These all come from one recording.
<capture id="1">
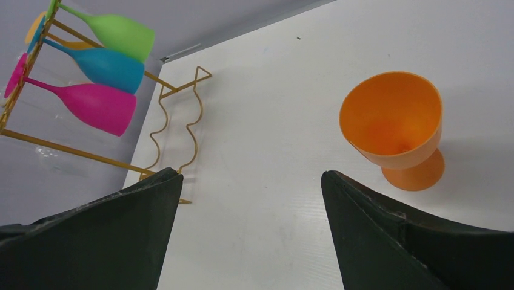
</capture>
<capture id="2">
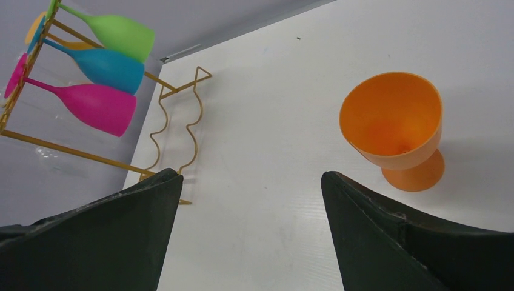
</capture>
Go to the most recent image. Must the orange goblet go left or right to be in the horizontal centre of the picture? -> left
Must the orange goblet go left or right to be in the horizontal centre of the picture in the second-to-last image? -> left
